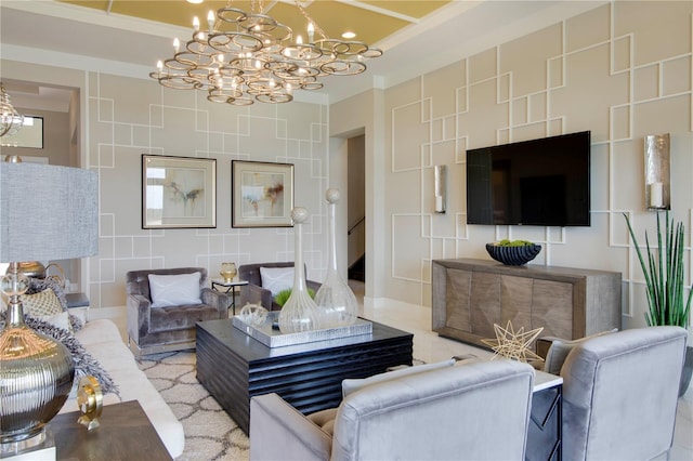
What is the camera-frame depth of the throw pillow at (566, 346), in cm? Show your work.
Edges: (553, 374), (616, 328)
Real span across the view ≈ 34.3 cm
Apparent span = sqrt((616 - 553)^2 + (374 - 328)^2) = 78 px
Focal length ≈ 480 px
Distance from the camera = focal length * real span / apparent span = 480 * 34.3 / 78 = 211.1 cm
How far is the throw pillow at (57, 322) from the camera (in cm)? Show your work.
Edges: (37, 317), (72, 329)
Real span across the view ≈ 22.5 cm
Apparent span = sqrt((72 - 37)^2 + (329 - 317)^2) = 37 px
Distance from the camera = focal length * real span / apparent span = 480 * 22.5 / 37 = 291.9 cm
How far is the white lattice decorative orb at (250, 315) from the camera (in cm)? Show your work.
Edges: (236, 315), (267, 315)
Real span across the view ≈ 21.8 cm
Apparent span = 267 - 236 = 31 px
Distance from the camera = focal length * real span / apparent span = 480 * 21.8 / 31 = 337.5 cm
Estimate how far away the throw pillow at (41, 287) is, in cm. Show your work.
Edges: (27, 290), (67, 306)
Real span across the view ≈ 29.4 cm
Apparent span = sqrt((67 - 27)^2 + (306 - 290)^2) = 43 px
Distance from the camera = focal length * real span / apparent span = 480 * 29.4 / 43 = 328.2 cm
